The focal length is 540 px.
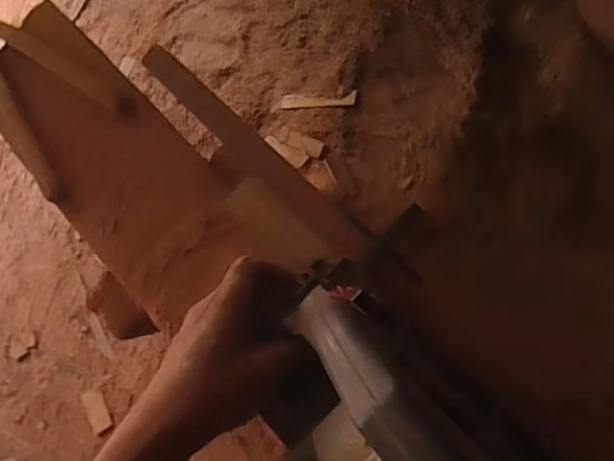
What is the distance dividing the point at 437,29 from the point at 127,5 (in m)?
0.824

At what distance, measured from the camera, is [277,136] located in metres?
1.187

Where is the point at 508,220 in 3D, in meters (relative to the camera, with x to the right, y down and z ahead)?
(0.370, -0.018, 0.986)

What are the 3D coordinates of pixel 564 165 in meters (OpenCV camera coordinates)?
(0.445, -0.111, 0.929)

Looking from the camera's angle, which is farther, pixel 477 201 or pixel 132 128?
pixel 477 201

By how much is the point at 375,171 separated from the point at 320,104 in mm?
193

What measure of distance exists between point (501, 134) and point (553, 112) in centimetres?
9.4

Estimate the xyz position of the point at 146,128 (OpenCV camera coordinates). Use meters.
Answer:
(-0.173, -0.110, 0.578)

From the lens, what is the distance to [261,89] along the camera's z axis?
1.246 m

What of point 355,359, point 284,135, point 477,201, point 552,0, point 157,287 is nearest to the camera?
point 355,359

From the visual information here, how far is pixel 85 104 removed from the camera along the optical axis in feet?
1.946

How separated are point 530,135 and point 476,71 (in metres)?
0.156

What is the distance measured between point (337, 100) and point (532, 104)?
0.382 metres

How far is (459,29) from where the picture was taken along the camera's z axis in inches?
39.65

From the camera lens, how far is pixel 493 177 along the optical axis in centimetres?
100.1

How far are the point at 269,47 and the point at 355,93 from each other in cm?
26.6

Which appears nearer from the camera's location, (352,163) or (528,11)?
(528,11)

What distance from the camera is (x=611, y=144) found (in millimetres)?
887

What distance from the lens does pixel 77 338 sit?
1388 millimetres

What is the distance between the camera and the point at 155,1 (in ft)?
4.500

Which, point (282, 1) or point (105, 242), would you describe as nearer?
point (105, 242)

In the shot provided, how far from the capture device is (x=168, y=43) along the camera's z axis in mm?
1342

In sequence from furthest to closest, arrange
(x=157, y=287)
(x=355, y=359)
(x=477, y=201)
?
1. (x=477, y=201)
2. (x=157, y=287)
3. (x=355, y=359)
